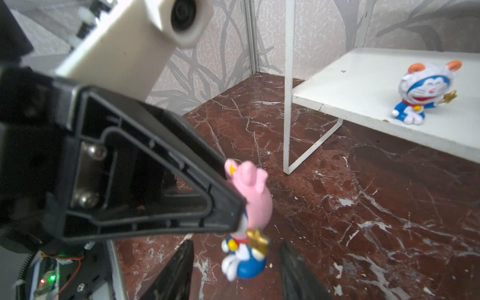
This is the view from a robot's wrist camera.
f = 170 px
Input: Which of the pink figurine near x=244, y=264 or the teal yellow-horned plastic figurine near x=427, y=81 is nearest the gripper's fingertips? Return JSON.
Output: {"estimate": "pink figurine"}
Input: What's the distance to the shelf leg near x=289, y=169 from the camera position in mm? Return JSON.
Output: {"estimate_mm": 348}
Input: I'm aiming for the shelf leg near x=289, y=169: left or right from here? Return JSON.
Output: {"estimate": "right"}
